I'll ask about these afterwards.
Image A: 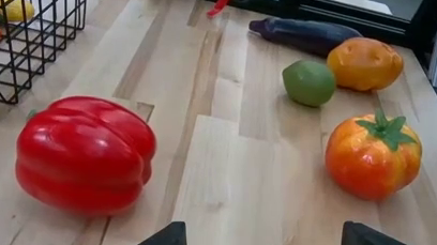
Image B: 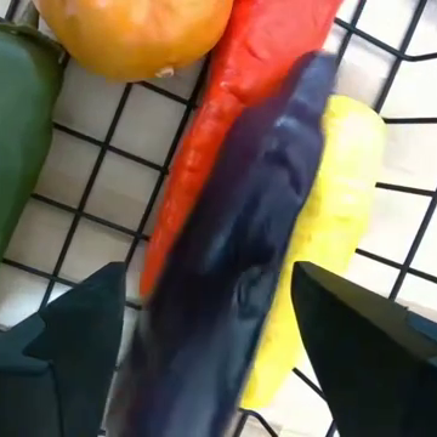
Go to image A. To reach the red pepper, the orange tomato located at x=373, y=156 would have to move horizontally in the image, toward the left.
